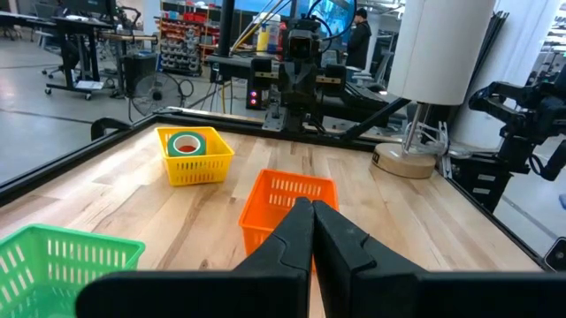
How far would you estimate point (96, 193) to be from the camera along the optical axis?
432 mm

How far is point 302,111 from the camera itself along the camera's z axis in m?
0.747

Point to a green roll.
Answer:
[187, 143]

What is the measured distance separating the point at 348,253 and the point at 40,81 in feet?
14.670

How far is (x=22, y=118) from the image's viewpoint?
226.8cm

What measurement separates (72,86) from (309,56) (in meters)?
3.323

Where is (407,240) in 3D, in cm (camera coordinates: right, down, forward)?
(18.2, 11.8, 42.5)

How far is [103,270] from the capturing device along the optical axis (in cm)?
27.6

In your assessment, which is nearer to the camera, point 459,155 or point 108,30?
point 459,155

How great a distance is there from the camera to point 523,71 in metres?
2.769

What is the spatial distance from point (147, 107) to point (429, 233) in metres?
2.846

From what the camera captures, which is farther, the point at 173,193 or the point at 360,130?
the point at 360,130

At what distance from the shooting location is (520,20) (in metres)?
2.781

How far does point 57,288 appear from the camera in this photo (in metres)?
0.277

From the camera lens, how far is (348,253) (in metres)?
0.066

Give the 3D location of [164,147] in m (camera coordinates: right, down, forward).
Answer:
(-0.216, -0.026, 0.507)

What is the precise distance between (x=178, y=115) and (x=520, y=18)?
3.509m

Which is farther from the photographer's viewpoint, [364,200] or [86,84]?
[86,84]
